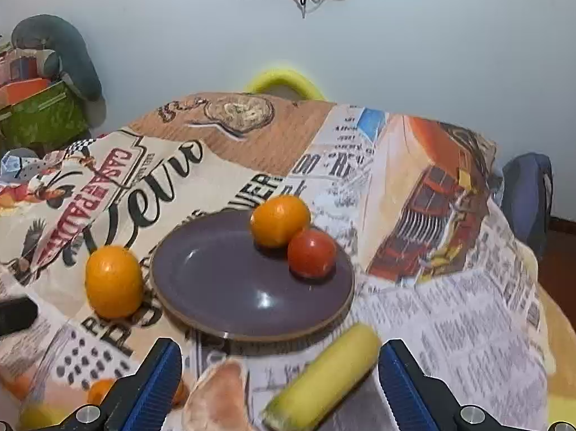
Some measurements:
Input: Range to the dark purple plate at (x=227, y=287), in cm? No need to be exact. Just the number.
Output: 32
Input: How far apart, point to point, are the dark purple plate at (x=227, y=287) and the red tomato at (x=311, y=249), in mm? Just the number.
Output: 86
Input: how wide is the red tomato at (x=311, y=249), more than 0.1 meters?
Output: No
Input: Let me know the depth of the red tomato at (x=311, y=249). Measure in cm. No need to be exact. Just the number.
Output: 32
